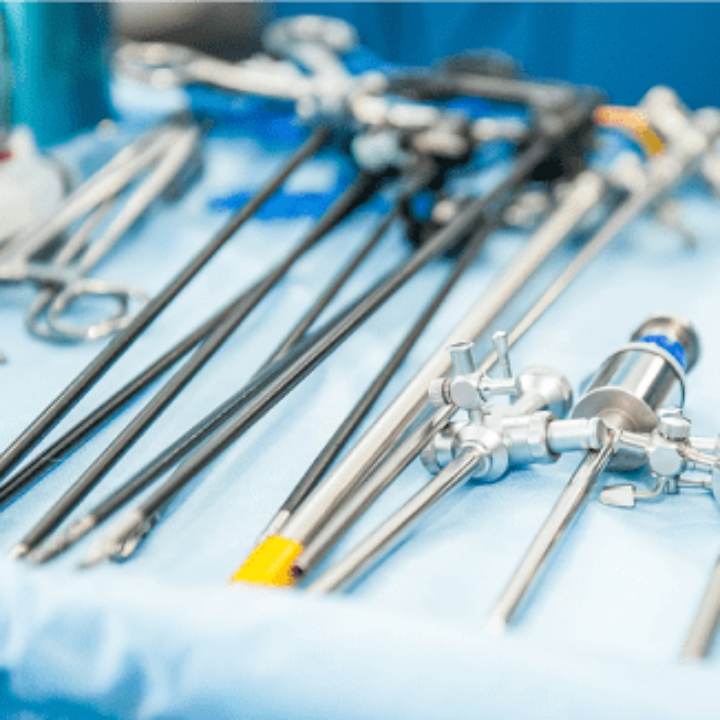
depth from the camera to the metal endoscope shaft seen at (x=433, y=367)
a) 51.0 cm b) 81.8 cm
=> a)
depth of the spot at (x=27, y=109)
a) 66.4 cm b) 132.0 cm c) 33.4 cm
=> a)
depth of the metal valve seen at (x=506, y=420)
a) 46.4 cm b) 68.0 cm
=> a)
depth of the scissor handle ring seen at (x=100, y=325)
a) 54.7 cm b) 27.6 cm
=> a)
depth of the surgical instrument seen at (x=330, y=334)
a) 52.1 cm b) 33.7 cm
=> a)
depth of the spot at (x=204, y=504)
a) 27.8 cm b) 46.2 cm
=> b)
